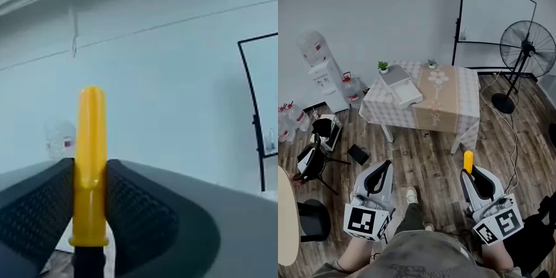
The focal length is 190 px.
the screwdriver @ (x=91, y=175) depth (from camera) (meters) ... 0.11
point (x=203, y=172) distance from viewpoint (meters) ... 1.76
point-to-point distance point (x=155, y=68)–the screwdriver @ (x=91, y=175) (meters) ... 1.77
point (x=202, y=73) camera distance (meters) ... 1.67
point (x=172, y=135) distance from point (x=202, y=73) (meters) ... 0.60
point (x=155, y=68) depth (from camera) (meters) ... 1.75
